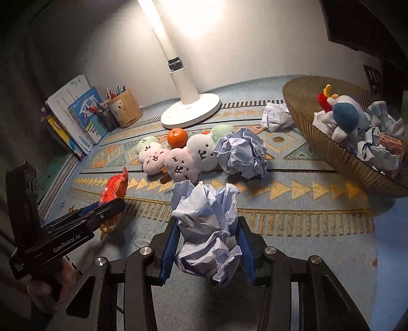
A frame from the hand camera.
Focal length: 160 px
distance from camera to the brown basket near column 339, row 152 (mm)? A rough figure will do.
98 mm

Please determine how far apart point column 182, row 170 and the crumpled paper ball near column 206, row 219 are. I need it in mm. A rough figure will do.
109 mm

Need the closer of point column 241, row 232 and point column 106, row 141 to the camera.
point column 241, row 232

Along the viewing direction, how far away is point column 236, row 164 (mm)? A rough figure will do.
165 mm

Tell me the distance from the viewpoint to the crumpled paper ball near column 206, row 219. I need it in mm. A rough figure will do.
105 mm

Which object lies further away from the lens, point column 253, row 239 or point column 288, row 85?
point column 288, row 85

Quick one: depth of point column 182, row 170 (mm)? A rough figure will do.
202 mm

